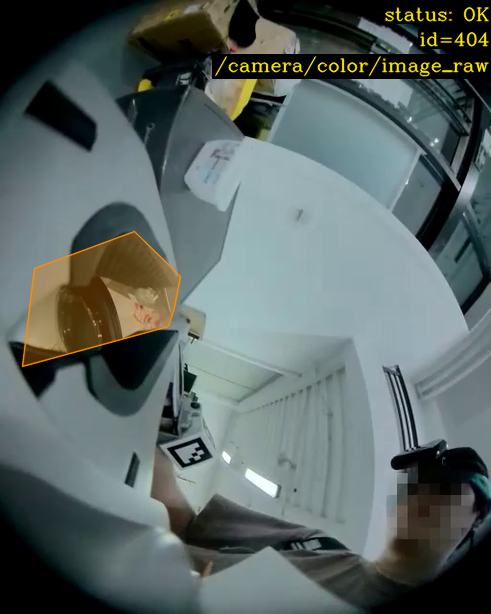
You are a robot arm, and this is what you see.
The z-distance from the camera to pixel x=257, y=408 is 143.7 inches.
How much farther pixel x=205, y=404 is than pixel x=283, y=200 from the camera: 148.1 inches.
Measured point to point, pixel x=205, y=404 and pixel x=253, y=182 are 236.0 inches apart.
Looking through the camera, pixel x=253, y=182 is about 31.2 inches away.
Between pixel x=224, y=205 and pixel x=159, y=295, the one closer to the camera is pixel x=224, y=205.
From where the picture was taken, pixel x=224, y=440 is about 157.4 inches away.
